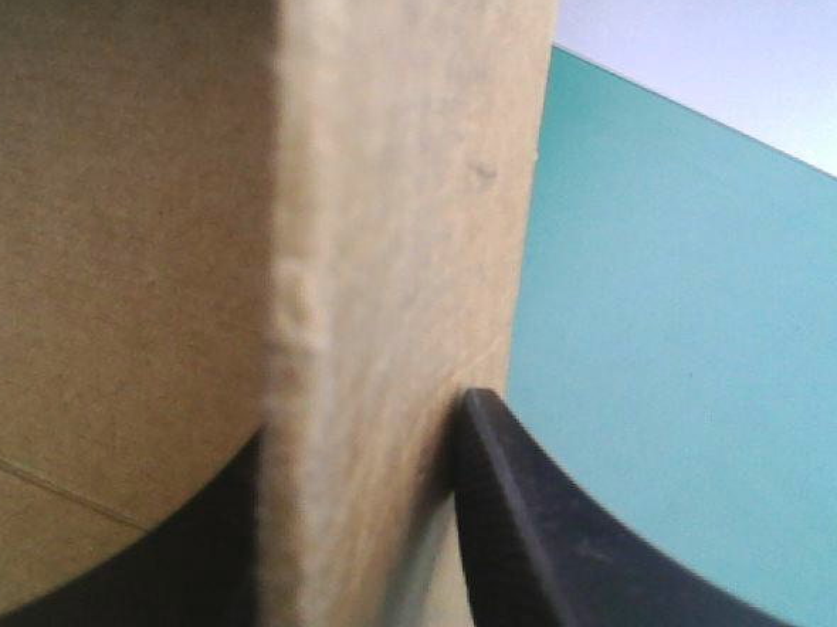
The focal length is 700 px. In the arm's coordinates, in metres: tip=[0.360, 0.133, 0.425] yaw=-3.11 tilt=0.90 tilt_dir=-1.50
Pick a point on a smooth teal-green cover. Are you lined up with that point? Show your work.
Smooth teal-green cover: at (674, 378)
Going straight down, the gripper lands at: (407, 606)
Offset right in the image ~ 0.182 m
Offset up in the image ~ 0.141 m
Image right, in the arm's axes = (cos(yaw), sin(yaw)) = (cos(-3.11), sin(-3.11)) = (-1.000, -0.032)
Image up, in the arm's axes = (-sin(yaw), cos(yaw)) = (0.032, -1.000)
Move = offset right * image right + offset up * image up = 0.182 * (-1.000, -0.032) + 0.141 * (0.032, -1.000) = (-0.177, -0.147) m
Goal = tip + move = (0.360, 0.133) + (-0.177, -0.147) = (0.183, -0.014) m
Distance to move = sqrt((-0.177)**2 + (-0.147)**2) = 0.230 m
Lined up (within 0.02 m)? 0.230 >= 0.02, so no
